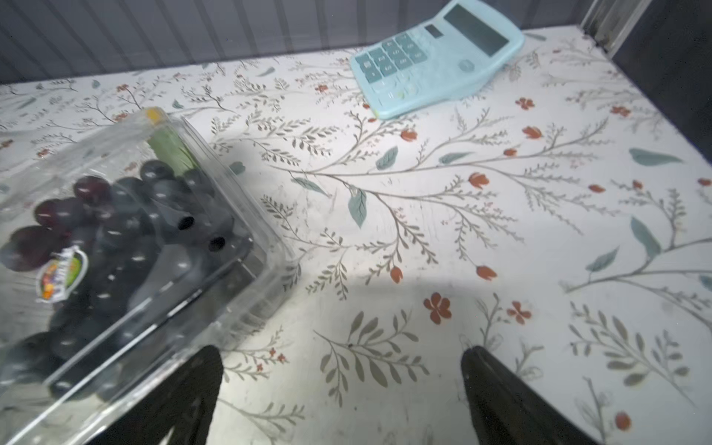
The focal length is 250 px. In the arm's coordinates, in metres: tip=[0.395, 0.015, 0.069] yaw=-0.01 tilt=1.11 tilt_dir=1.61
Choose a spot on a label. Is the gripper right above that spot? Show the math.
Label: at (63, 272)
Where the gripper would land: (355, 379)
Gap right in the picture ~ -0.123 m
Gap up in the picture ~ 0.030 m
Picture right, in the arm's axes = (cos(yaw), sin(yaw)) = (cos(-0.01), sin(-0.01)) = (1.000, -0.010)
Picture up, in the arm's axes = (-sin(yaw), cos(yaw)) = (0.010, 1.000)
Move = gap right * picture right + gap up * picture up = -0.123 * (1.000, -0.010) + 0.030 * (0.010, 1.000) = (-0.123, 0.031) m
New position = tip + move = (0.395, 0.015) + (-0.123, 0.031) = (0.272, 0.046) m
Length of the move = sqrt((-0.123)**2 + 0.031**2) = 0.127 m
Lined up (within 0.02 m)? 0.127 >= 0.02, so no
